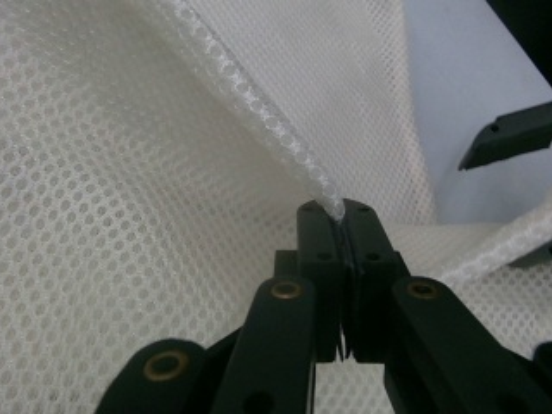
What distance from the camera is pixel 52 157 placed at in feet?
0.412

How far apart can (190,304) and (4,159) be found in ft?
0.234

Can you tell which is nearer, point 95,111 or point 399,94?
point 95,111

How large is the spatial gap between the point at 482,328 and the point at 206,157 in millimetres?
120

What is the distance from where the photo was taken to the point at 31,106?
125 mm

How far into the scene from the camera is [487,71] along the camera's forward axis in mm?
301

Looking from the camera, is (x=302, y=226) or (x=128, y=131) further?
(x=128, y=131)

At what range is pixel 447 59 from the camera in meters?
0.281

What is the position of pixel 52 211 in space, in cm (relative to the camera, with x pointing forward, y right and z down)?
(11.9, -6.9, 0.1)

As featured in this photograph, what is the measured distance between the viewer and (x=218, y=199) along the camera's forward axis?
0.510 feet

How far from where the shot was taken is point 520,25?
1.113 ft

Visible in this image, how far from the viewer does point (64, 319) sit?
107 mm

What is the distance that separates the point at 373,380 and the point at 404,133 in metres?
0.149

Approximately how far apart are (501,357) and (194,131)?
12.9cm

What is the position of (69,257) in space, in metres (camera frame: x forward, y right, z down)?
(0.116, -0.062, 0.015)

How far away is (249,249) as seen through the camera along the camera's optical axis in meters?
0.154

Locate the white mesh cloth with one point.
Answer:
(104, 188)

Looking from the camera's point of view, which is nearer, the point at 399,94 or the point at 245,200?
the point at 245,200
